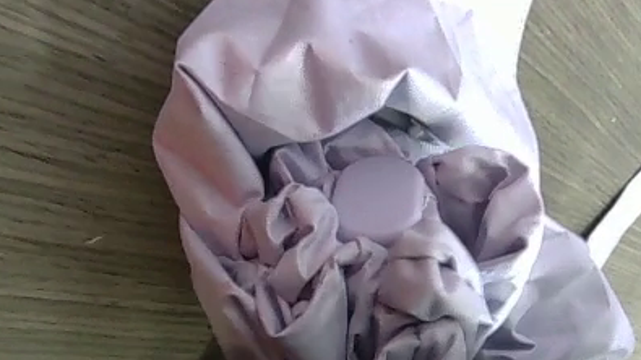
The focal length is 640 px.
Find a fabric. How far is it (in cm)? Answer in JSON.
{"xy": [367, 44], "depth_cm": 10.8}
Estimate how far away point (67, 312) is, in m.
0.123
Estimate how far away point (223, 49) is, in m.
0.104
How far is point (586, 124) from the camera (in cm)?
24.3
